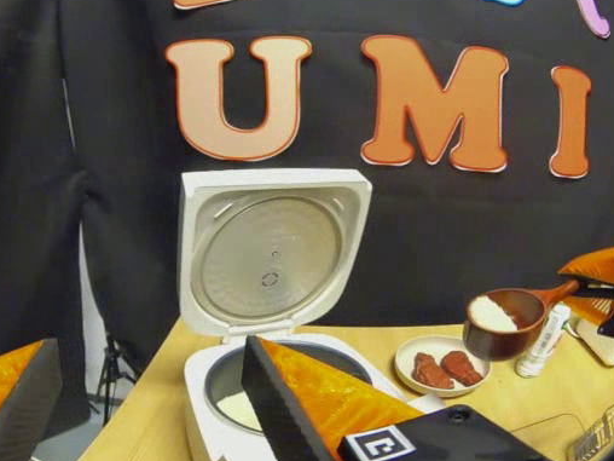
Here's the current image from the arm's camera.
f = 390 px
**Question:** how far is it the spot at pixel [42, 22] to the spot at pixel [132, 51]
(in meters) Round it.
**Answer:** 0.25 m

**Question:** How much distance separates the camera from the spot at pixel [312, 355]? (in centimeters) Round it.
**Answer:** 52 cm

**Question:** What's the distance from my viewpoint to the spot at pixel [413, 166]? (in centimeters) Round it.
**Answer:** 83 cm

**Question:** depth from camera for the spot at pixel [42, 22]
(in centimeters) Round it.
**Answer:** 64 cm

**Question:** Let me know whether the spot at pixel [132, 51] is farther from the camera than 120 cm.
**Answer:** no

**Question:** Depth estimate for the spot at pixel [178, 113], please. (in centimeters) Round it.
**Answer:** 83 cm

